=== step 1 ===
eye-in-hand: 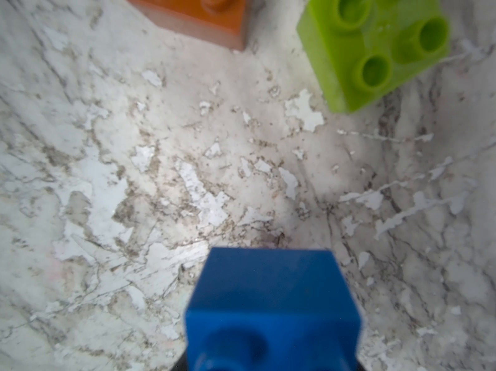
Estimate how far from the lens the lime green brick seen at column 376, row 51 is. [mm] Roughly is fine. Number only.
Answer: 54
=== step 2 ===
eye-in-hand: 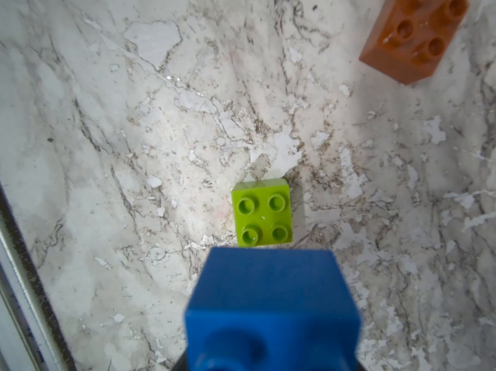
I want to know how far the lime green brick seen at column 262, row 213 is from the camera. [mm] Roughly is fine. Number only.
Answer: 113
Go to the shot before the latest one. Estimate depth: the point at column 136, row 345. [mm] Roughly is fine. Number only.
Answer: 122
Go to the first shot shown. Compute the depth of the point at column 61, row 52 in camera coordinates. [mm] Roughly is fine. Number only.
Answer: 79
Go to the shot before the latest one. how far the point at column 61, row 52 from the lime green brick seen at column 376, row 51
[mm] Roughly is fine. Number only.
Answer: 105
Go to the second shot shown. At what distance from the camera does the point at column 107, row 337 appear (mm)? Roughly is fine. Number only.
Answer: 163
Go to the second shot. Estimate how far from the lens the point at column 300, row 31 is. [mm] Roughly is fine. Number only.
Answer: 112
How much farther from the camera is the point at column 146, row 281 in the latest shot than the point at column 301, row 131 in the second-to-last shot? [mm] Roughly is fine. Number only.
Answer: 69
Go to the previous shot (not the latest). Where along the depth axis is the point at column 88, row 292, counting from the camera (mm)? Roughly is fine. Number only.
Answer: 111
